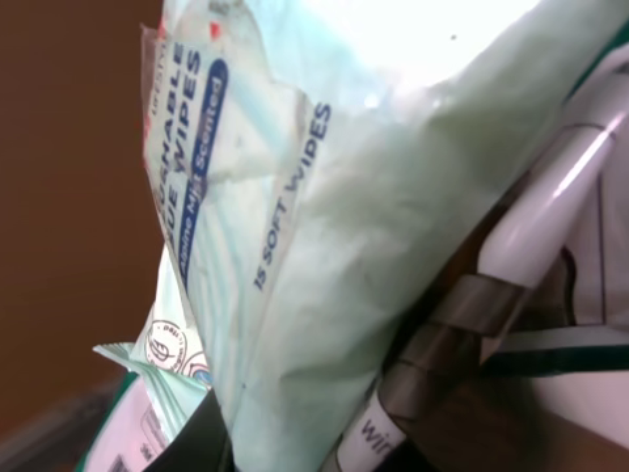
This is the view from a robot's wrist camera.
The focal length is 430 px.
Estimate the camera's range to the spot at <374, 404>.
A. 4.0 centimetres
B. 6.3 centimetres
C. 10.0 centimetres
B. 6.3 centimetres
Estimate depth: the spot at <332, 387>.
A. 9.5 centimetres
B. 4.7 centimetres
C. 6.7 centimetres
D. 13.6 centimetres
C. 6.7 centimetres
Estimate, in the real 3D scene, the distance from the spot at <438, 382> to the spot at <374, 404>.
1.0 centimetres
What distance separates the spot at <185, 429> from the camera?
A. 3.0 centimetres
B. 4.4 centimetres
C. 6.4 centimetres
C. 6.4 centimetres
